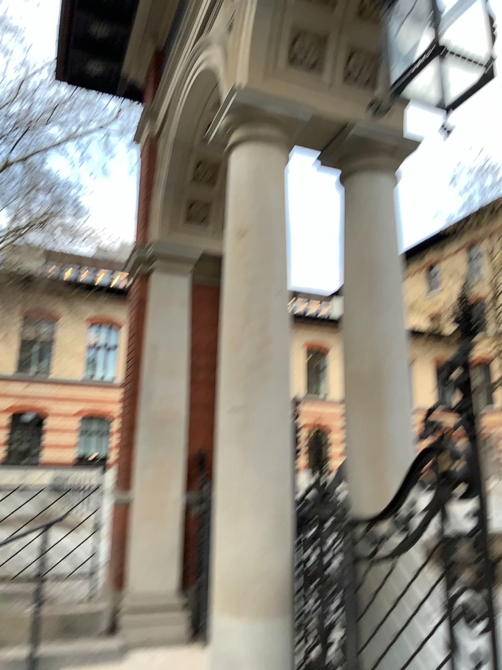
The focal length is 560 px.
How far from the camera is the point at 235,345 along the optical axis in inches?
108

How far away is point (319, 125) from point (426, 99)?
0.91 meters

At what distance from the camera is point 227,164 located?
312cm

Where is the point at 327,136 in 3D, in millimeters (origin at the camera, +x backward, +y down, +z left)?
(-3318, -1144, -459)

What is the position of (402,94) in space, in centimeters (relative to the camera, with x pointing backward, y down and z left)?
(-242, -102, -66)

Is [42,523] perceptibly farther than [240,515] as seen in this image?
Yes

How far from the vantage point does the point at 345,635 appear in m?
2.58

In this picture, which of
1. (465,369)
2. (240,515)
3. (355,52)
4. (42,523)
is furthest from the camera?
(42,523)

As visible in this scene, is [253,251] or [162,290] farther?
[162,290]

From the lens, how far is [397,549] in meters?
2.26

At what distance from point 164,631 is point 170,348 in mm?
2211

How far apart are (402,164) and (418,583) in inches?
90.0

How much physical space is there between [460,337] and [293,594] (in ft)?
4.76

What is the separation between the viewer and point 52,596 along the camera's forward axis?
4.07 metres

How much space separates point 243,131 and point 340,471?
75.0 inches

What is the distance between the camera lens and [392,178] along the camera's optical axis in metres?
3.34

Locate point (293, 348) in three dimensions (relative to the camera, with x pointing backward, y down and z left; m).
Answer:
(-2.87, 0.10, -0.22)

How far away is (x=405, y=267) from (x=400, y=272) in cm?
12

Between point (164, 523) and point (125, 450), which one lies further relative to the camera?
point (125, 450)

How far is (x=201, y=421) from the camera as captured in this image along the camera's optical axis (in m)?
4.75

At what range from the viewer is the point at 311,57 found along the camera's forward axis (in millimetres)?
3254

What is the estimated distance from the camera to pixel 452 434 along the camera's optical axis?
2004mm

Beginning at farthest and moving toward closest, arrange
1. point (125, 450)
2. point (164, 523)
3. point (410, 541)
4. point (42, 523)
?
point (125, 450), point (164, 523), point (42, 523), point (410, 541)
